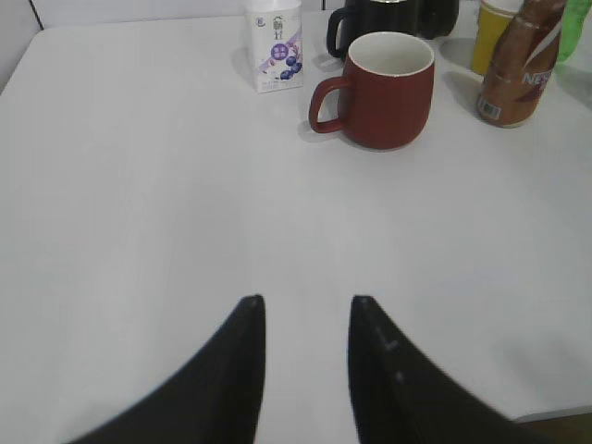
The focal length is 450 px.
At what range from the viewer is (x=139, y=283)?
34.5cm

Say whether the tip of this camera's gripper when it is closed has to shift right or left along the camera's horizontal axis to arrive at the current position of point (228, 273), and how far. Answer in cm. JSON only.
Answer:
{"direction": "left", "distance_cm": 5.5}

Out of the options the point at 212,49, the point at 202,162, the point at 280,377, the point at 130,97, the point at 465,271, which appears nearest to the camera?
the point at 280,377

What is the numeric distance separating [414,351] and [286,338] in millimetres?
235

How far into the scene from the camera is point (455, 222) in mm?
382

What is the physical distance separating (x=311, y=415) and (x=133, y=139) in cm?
32.0

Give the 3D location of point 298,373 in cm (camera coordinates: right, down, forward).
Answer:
(0.1, 10.9, 29.8)

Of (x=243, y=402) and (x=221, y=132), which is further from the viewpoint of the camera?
(x=221, y=132)

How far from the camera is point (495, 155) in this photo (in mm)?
439

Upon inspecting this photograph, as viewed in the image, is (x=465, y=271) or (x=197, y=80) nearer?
(x=465, y=271)

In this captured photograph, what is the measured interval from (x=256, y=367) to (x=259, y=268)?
253 millimetres

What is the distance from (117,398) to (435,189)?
11.77 inches

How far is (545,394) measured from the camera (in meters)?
0.287

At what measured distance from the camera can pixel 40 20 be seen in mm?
628

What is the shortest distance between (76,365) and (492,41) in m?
0.500

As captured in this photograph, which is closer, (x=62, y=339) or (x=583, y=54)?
(x=62, y=339)

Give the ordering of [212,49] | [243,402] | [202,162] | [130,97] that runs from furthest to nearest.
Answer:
1. [212,49]
2. [130,97]
3. [202,162]
4. [243,402]

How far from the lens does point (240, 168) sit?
1.415 ft

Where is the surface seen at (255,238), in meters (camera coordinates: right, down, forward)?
(-0.033, 0.026, 0.374)

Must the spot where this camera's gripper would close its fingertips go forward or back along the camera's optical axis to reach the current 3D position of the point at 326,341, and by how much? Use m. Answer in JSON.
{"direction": "forward", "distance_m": 0.192}

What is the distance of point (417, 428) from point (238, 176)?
1.219 ft

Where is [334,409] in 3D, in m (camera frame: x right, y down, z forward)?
(0.023, 0.125, 0.282)

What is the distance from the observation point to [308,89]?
1.710 ft

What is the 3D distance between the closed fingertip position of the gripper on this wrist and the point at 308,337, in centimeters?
20.2

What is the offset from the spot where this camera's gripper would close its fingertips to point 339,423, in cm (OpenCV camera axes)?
(2.4, 9.6, 15.7)

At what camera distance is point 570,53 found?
1.796 feet

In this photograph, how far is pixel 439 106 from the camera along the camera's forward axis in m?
0.494
